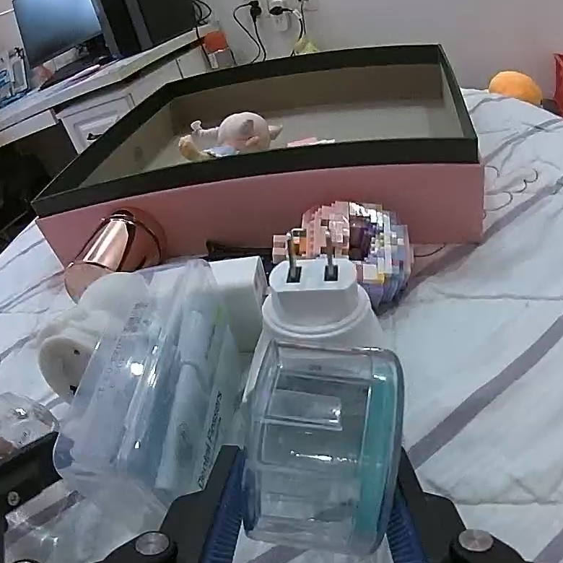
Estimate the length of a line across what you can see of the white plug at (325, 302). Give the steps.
Physical size ≈ 3.5 cm
Edges: (262, 304), (369, 301)
Size in pixels = √((369 - 262)² + (304 - 301)²) = 107 px
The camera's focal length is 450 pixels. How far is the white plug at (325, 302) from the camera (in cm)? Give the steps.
Depth = focal length × physical size / size in pixels = 450 × 3.5 / 107 = 14.7 cm
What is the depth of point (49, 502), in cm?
16.0
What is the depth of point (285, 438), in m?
0.107
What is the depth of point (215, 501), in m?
0.088
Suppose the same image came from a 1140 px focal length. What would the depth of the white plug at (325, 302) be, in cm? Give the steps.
Depth = focal length × physical size / size in pixels = 1140 × 3.5 / 107 = 37.3 cm
